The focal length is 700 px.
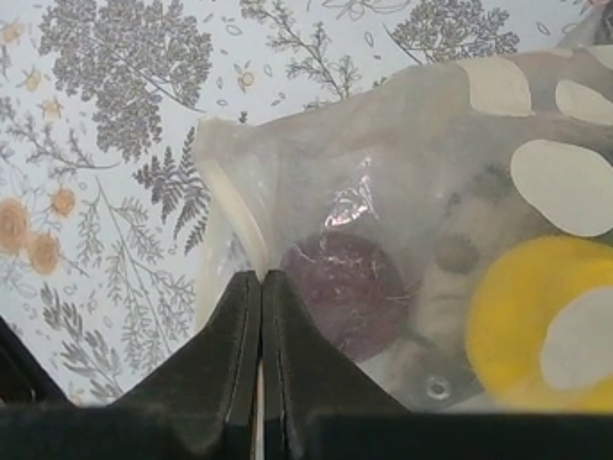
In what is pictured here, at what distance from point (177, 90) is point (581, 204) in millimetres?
278

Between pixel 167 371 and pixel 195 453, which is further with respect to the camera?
pixel 167 371

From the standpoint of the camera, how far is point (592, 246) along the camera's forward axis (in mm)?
213

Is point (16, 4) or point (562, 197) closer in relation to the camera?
point (562, 197)

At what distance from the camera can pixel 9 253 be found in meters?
0.491

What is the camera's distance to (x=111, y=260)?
0.447 metres

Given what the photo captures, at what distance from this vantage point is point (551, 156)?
8.50 inches

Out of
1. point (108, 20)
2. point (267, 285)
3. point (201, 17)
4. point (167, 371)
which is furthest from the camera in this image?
point (108, 20)

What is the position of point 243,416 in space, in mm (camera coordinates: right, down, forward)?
(-7, 20, 78)

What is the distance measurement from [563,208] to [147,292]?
285 mm

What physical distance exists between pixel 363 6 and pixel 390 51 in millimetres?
30

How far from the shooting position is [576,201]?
215mm

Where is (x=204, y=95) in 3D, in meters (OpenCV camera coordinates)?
(-0.062, -0.081, 0.418)

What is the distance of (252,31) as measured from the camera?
0.403 m

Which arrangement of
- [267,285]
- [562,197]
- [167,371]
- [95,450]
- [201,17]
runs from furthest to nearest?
[201,17]
[562,197]
[267,285]
[167,371]
[95,450]

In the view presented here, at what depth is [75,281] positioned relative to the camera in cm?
46.1

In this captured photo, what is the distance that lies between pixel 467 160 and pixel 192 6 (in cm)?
27.4

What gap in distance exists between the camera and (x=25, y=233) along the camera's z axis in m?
0.484

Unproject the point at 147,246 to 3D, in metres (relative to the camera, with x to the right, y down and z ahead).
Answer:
(-0.099, 0.010, 0.434)

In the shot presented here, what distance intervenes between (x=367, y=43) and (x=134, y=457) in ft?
1.173

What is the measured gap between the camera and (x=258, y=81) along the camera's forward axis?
1.315ft

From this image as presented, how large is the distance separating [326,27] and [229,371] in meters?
0.319

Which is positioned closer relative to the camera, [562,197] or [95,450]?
[95,450]
